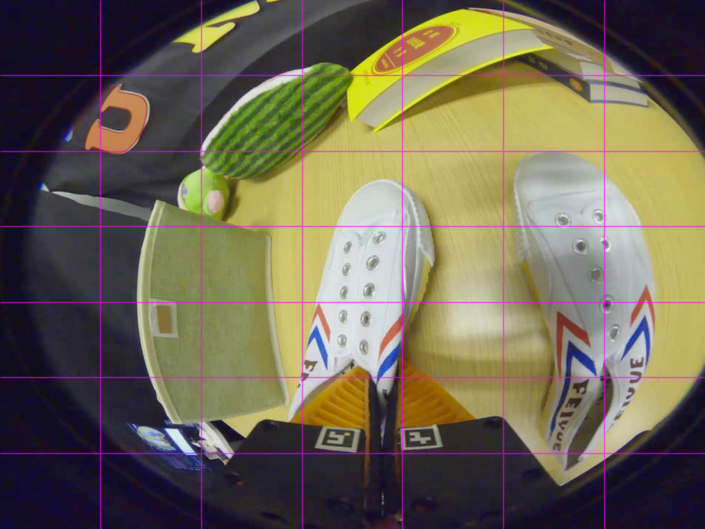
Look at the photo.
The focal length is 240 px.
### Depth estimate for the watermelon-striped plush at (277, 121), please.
23.9 centimetres

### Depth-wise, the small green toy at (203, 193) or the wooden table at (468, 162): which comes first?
the wooden table

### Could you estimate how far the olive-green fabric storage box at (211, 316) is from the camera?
21.3 centimetres

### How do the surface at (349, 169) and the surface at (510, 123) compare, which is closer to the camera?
the surface at (510, 123)

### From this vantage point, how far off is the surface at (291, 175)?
32.2 centimetres

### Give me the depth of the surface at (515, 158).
14.5 centimetres

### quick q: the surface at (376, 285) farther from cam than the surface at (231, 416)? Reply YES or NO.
NO

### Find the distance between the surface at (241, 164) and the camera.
30.1 centimetres

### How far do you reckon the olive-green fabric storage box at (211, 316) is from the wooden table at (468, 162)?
30.4 centimetres

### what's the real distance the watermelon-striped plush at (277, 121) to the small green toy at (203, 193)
25.1 centimetres

